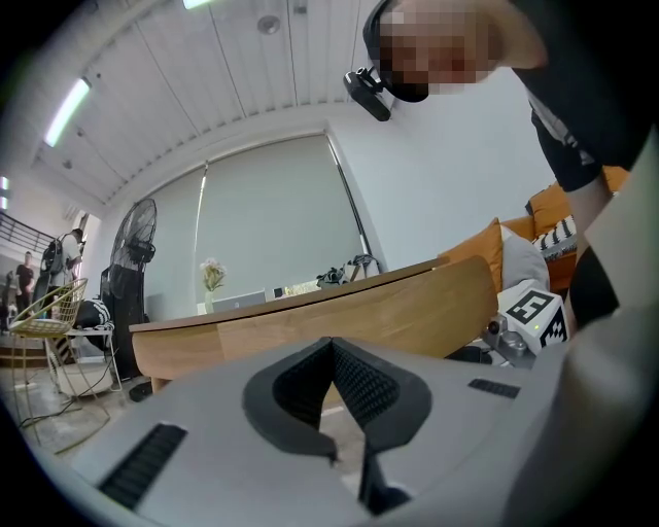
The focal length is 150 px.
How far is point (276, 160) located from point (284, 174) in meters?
0.287

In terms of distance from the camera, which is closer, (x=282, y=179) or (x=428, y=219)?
(x=428, y=219)

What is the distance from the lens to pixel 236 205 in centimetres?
148.6

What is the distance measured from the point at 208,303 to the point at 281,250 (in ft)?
2.909

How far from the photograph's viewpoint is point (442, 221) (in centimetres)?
130.4

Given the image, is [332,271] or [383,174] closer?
[332,271]

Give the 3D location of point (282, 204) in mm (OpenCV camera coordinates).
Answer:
(-484, -621, 1500)

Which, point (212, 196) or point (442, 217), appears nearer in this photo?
point (442, 217)

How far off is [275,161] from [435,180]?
1862 millimetres

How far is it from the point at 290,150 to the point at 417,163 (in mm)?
1525

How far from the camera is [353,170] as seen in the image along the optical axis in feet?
4.523

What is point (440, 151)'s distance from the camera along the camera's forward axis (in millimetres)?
1268

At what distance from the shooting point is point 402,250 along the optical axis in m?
1.219

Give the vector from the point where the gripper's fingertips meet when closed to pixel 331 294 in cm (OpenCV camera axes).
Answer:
(-0.6, -0.8, 11.8)

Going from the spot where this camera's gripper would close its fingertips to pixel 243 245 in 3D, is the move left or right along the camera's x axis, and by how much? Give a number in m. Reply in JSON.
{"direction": "left", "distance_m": 0.848}

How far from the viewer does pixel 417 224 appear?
1283 mm

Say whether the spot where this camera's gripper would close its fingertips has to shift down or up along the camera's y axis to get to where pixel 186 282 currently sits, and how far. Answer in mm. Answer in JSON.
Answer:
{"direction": "down", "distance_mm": 134}

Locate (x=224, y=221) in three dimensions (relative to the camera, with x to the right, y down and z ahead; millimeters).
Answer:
(-1114, -457, 1443)

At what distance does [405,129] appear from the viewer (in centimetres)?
157.5

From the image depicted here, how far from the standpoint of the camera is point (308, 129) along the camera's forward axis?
1638 mm

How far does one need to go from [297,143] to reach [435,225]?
190.4cm

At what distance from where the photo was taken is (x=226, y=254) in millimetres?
1371

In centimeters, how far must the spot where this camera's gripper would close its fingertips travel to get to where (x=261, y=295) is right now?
53.7

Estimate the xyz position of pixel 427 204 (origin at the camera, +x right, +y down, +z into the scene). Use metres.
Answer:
(0.968, -0.600, 1.338)

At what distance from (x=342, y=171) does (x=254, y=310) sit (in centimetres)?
180.2
